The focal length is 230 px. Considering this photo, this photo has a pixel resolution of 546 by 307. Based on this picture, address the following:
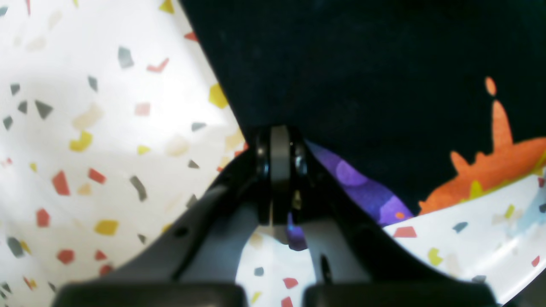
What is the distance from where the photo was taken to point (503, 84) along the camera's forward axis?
11.8 cm

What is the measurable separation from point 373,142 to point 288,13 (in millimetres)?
76

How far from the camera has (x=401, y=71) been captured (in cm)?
11.6

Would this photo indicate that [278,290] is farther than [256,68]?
Yes

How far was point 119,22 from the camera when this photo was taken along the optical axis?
0.362 ft

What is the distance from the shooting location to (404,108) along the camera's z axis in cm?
11.9

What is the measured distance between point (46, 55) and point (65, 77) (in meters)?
0.013

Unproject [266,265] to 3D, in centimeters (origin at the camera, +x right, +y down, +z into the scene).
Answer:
(-0.7, 6.5, 13.8)

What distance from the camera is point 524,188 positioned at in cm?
13.3

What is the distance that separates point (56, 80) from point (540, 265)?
287 millimetres

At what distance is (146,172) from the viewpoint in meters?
0.125

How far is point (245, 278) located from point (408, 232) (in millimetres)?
102

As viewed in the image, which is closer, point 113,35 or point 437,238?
point 113,35

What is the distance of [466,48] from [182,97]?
0.145m

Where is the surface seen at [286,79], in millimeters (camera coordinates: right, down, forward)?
(4, -38, 115)

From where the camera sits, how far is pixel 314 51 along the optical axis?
0.112m

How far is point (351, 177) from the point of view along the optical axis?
0.125 metres

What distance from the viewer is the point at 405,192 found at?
129 mm

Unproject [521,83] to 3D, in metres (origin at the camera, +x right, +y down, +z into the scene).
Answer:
(0.126, -0.037, 0.117)

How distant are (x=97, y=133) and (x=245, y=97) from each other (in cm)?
8.0
